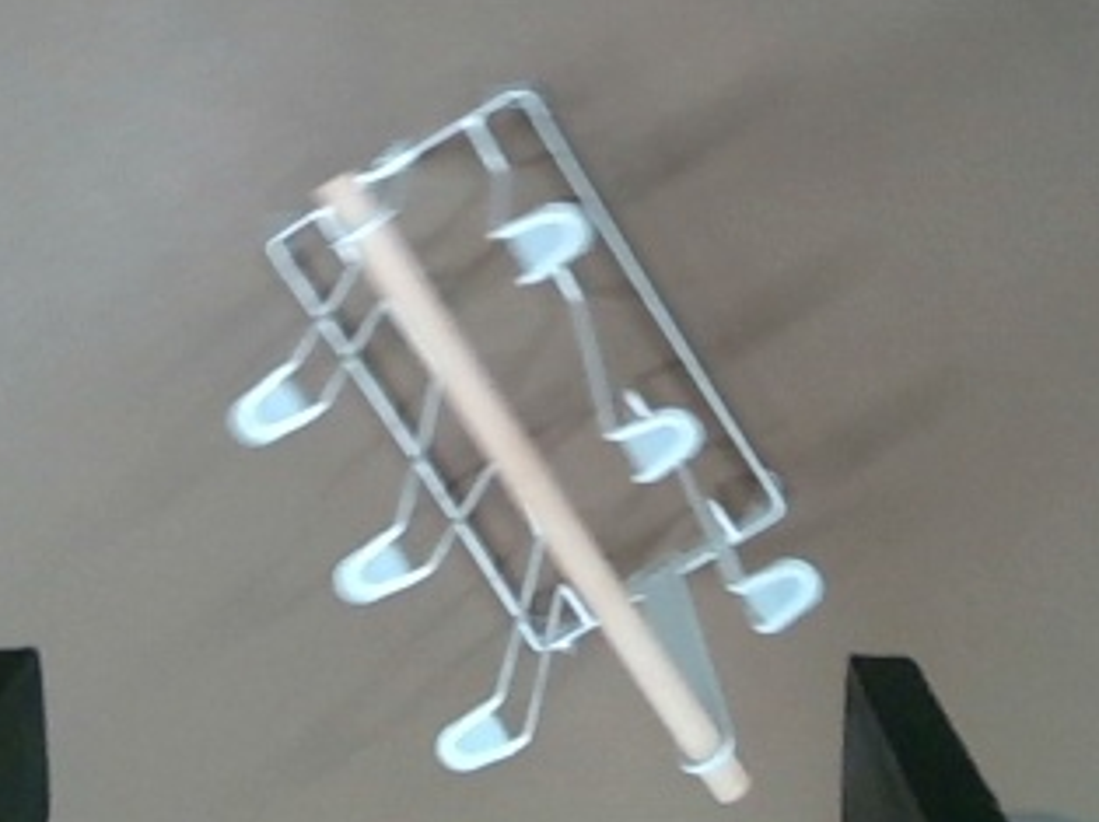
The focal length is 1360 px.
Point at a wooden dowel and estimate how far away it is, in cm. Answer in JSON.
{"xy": [390, 264], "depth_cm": 42.8}
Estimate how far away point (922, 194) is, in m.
0.607
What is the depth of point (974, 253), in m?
0.611
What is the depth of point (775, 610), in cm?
46.8
